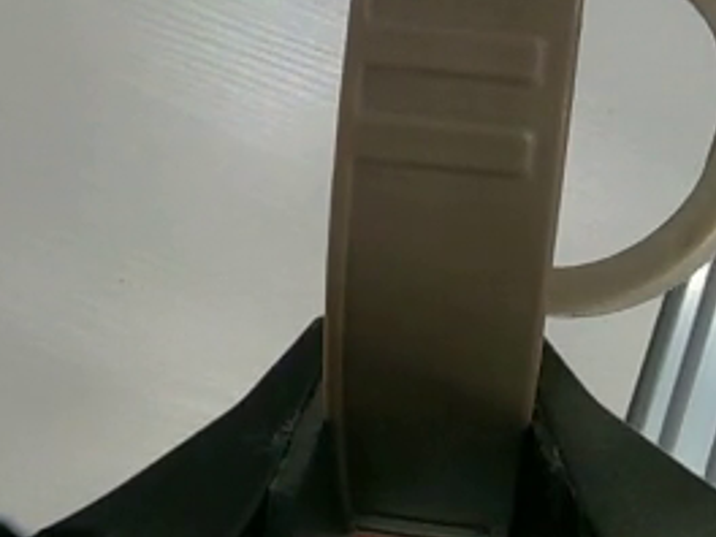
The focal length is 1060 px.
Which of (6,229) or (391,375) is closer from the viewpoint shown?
(391,375)

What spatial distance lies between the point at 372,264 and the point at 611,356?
42.2 cm

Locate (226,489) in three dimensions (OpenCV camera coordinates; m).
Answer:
(-0.010, 0.018, 0.087)

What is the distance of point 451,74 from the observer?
0.09m

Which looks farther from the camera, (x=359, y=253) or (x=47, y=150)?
(x=47, y=150)

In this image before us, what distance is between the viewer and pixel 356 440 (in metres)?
0.11

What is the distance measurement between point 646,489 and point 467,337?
0.02 metres

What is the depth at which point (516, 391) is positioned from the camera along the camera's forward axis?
0.328ft

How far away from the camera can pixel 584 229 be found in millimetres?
497

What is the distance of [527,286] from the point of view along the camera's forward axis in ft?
0.31

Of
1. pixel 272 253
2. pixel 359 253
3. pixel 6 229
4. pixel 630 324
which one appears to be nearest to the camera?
pixel 359 253

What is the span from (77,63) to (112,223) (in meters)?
0.07

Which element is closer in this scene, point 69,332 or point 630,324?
point 69,332

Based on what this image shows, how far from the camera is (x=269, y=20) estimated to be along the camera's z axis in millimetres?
456

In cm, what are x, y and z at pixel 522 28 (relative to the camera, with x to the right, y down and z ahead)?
(1.4, -2.1, 8.9)

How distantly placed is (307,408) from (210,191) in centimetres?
34.7

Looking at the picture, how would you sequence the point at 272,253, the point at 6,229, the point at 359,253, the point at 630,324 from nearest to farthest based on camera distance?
the point at 359,253
the point at 6,229
the point at 272,253
the point at 630,324

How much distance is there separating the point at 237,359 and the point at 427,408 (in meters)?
0.35

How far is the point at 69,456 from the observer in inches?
16.86

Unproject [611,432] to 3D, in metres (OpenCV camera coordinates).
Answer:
(0.024, 0.015, 0.099)

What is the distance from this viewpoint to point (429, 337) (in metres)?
0.10

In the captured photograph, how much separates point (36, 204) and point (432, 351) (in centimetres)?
35.6

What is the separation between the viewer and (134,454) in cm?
43.6
